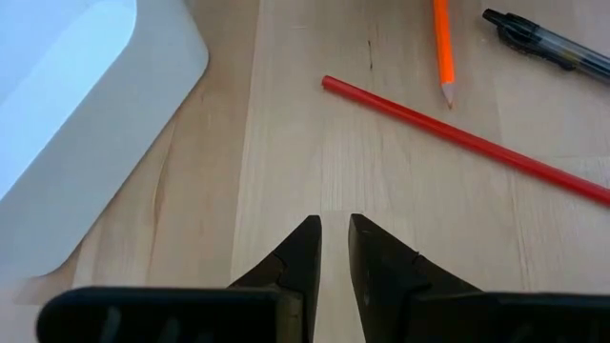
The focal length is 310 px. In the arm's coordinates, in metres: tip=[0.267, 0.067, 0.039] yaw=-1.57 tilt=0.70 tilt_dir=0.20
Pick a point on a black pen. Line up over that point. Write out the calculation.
Black pen: at (521, 33)
Going straight down, the gripper lands at: (345, 245)
Offset right in the picture ≈ 0.102 m
Offset up in the picture ≈ 0.110 m
Picture right, in the arm's axes = (cos(yaw), sin(yaw)) = (cos(-1.57), sin(-1.57)) = (0.001, -1.000)
Picture up, in the arm's axes = (-sin(yaw), cos(yaw)) = (1.000, 0.001)
Move = offset right × picture right + offset up × picture up = 0.102 × (0.001, -1.000) + 0.110 × (1.000, 0.001) = (0.110, -0.102) m
Goal = tip + move = (0.267, 0.067) + (0.110, -0.102) = (0.377, -0.035) m
Distance to move = √(0.110² + (-0.102)²) = 0.150 m
Already lined up (within 0.02 m)? 0.150 ≥ 0.02, so no
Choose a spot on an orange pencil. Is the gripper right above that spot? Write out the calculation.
Orange pencil: at (445, 62)
Going straight down, the gripper lands at: (345, 245)
Offset right in the picture ≈ 0.061 m
Offset up in the picture ≈ 0.099 m
Picture right, in the arm's axes = (cos(yaw), sin(yaw)) = (cos(-1.57), sin(-1.57)) = (0.001, -1.000)
Picture up, in the arm's axes = (-sin(yaw), cos(yaw)) = (1.000, 0.001)
Move = offset right × picture right + offset up × picture up = 0.061 × (0.001, -1.000) + 0.099 × (1.000, 0.001) = (0.099, -0.061) m
Goal = tip + move = (0.267, 0.067) + (0.099, -0.061) = (0.366, 0.006) m
Distance to move = √(0.099² + (-0.061)²) = 0.116 m
Lined up (within 0.02 m)? 0.116 ≥ 0.02, so no
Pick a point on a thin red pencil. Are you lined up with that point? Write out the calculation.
Thin red pencil: at (532, 167)
Going straight down, the gripper lands at: (345, 245)
Offset right in the picture ≈ 0.094 m
Offset up in the picture ≈ 0.035 m
Picture right, in the arm's axes = (cos(yaw), sin(yaw)) = (cos(-1.57), sin(-1.57)) = (0.001, -1.000)
Picture up, in the arm's axes = (-sin(yaw), cos(yaw)) = (1.000, 0.001)
Move = offset right × picture right + offset up × picture up = 0.094 × (0.001, -1.000) + 0.035 × (1.000, 0.001) = (0.035, -0.094) m
Goal = tip + move = (0.267, 0.067) + (0.035, -0.094) = (0.302, -0.027) m
Distance to move = √(0.035² + (-0.094)²) = 0.100 m
Lined up (within 0.02 m)? 0.100 ≥ 0.02, so no
